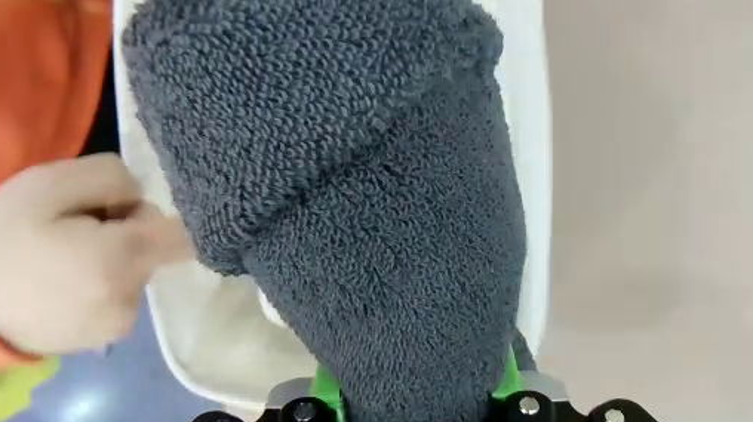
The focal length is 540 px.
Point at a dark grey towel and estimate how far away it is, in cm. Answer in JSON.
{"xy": [310, 57], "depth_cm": 8.8}
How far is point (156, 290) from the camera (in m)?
0.30
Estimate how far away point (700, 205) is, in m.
0.33
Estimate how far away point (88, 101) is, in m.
0.48
